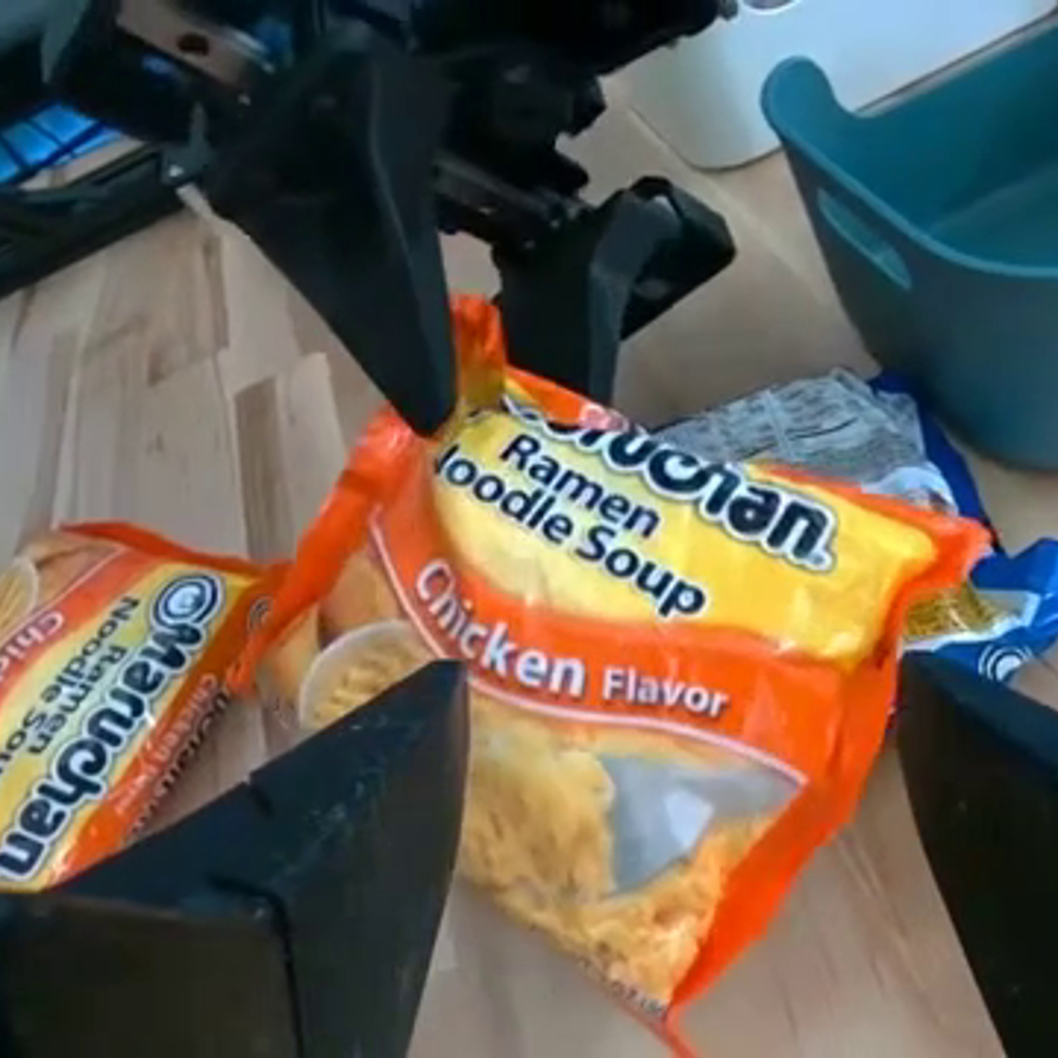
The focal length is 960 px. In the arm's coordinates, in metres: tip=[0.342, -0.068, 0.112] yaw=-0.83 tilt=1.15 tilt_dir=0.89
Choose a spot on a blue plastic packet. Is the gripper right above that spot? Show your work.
Blue plastic packet: pixel (830, 424)
Spot straight below the gripper: (840, 1014)
Offset right in the picture ≈ 0.026 m
Offset up in the picture ≈ 0.132 m
Picture right, in the arm's axes = (cos(yaw), sin(yaw)) = (cos(-0.83), sin(-0.83)) = (0.675, -0.738)
Picture up, in the arm's axes = (-sin(yaw), cos(yaw)) = (0.738, 0.675)
Move = offset right × picture right + offset up × picture up = 0.026 × (0.675, -0.738) + 0.132 × (0.738, 0.675) = (0.115, 0.070) m
Goal = tip + move = (0.342, -0.068) + (0.115, 0.070) = (0.457, 0.002) m
Distance to move = √(0.115² + 0.070²) = 0.135 m
Lined up (within 0.02 m)? 0.135 ≥ 0.02, so no
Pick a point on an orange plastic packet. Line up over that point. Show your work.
Orange plastic packet: pixel (7, 768)
Spot straight below the gripper: (840, 1014)
Offset right in the picture ≈ -0.214 m
Offset up in the picture ≈ 0.074 m
Picture right, in the arm's axes = (cos(yaw), sin(yaw)) = (cos(-0.83), sin(-0.83)) = (0.675, -0.738)
Picture up, in the arm's axes = (-sin(yaw), cos(yaw)) = (0.738, 0.675)
Move = offset right × picture right + offset up × picture up = -0.214 × (0.675, -0.738) + 0.074 × (0.738, 0.675) = (-0.090, 0.208) m
Goal = tip + move = (0.342, -0.068) + (-0.090, 0.208) = (0.252, 0.140) m
Distance to move = √((-0.090)² + 0.208²) = 0.227 m
Lined up to begin with (within 0.02 m)? 0.227 ≥ 0.02, so no
